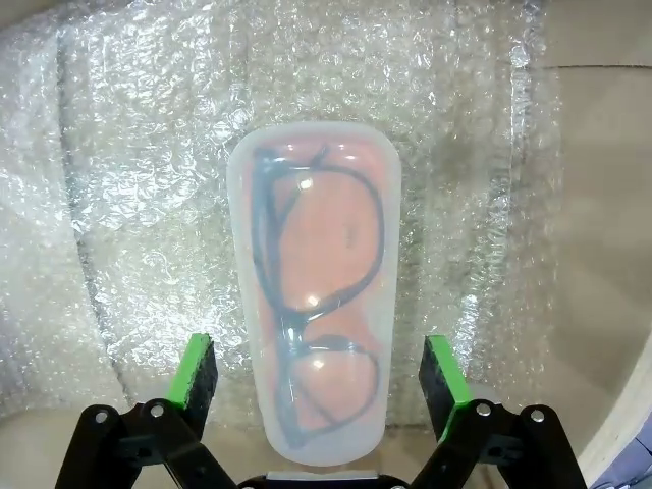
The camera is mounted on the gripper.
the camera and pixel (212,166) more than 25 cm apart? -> No
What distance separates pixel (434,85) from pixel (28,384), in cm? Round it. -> About 32 cm
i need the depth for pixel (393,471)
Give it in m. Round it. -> About 0.18 m
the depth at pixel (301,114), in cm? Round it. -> About 14 cm
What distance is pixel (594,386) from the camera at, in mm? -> About 105 mm
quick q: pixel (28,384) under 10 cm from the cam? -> No
